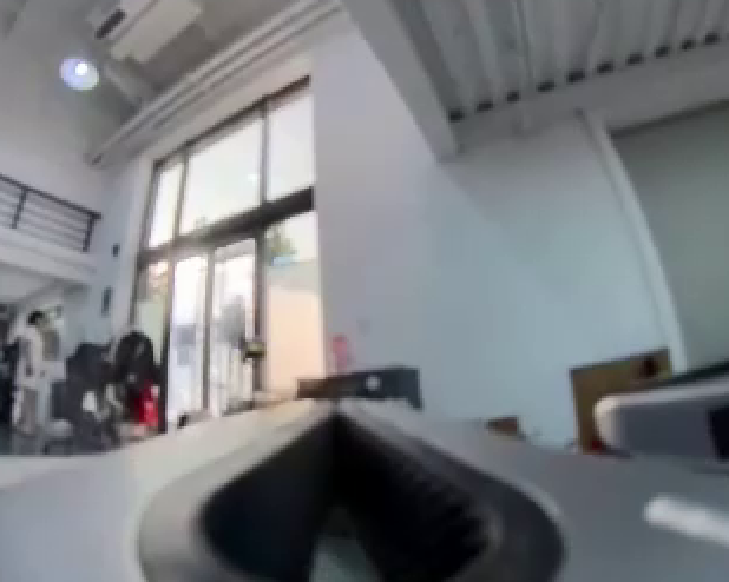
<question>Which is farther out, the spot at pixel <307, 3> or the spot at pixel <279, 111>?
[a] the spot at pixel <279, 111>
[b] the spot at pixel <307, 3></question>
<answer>[a] the spot at pixel <279, 111></answer>
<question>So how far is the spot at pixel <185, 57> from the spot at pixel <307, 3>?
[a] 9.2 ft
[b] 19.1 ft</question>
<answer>[a] 9.2 ft</answer>
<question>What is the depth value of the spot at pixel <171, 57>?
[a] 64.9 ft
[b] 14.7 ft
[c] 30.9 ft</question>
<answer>[b] 14.7 ft</answer>
